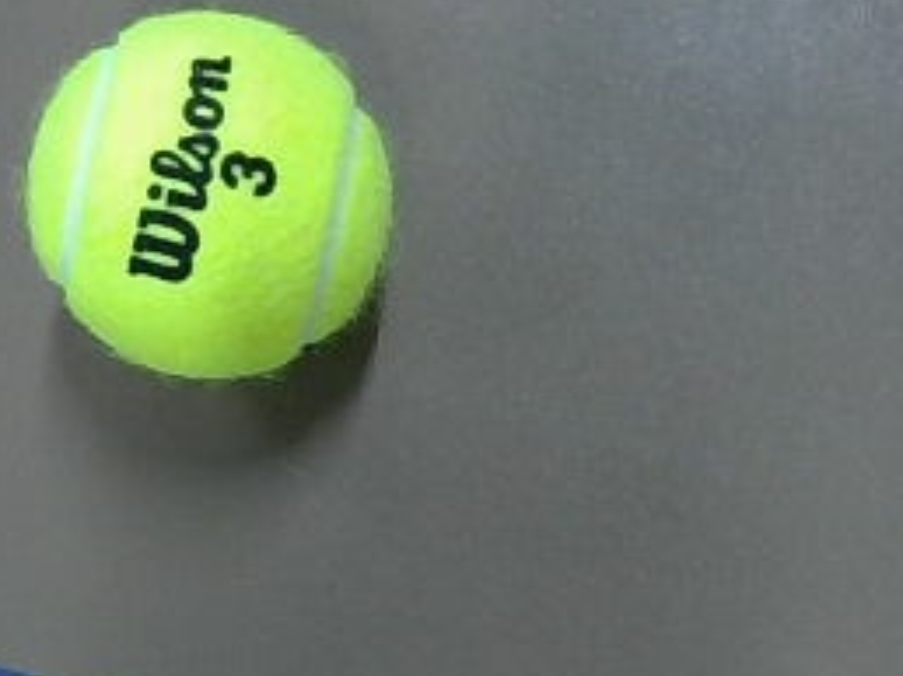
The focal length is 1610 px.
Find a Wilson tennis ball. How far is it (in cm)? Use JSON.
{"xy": [208, 194], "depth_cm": 28.1}
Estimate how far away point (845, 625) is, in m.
0.325
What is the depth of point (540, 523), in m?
0.334
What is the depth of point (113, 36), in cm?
35.2
